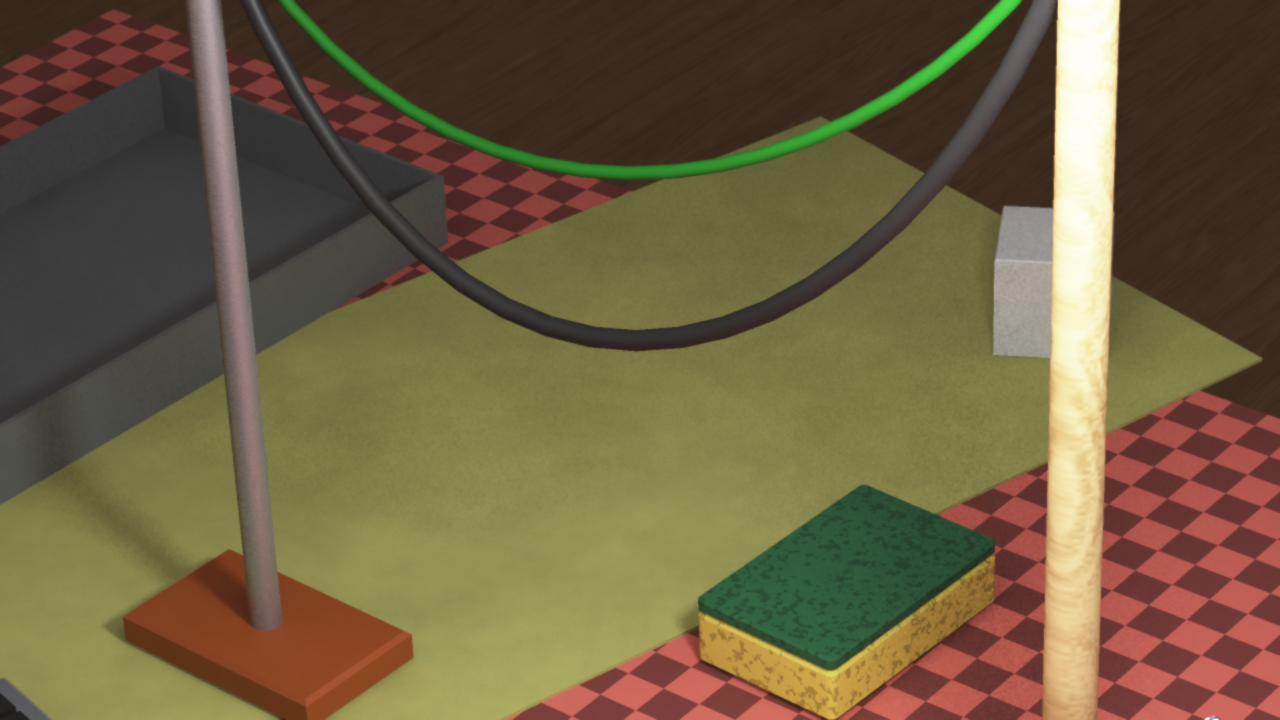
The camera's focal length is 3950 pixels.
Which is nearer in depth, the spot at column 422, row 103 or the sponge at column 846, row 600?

sponge at column 846, row 600

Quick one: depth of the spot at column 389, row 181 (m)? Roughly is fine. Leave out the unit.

1.8

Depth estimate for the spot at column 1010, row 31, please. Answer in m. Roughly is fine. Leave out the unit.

3.5

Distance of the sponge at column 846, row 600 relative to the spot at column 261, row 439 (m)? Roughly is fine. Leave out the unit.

0.2

